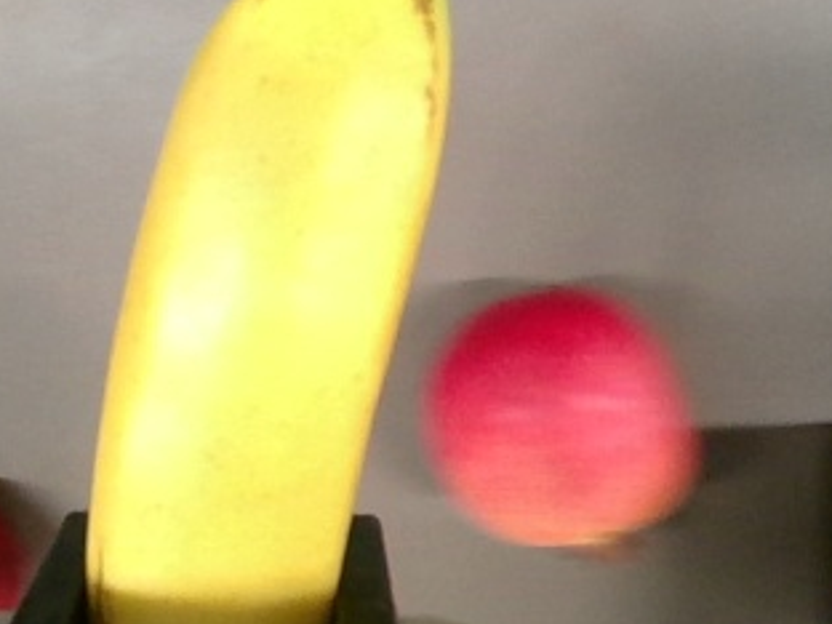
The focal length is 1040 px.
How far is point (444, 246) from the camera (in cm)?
35.6
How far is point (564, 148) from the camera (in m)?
0.343
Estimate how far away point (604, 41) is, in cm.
33.5
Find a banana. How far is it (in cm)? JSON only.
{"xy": [302, 150], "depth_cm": 12.1}
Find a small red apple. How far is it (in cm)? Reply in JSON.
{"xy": [561, 438], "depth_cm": 28.9}
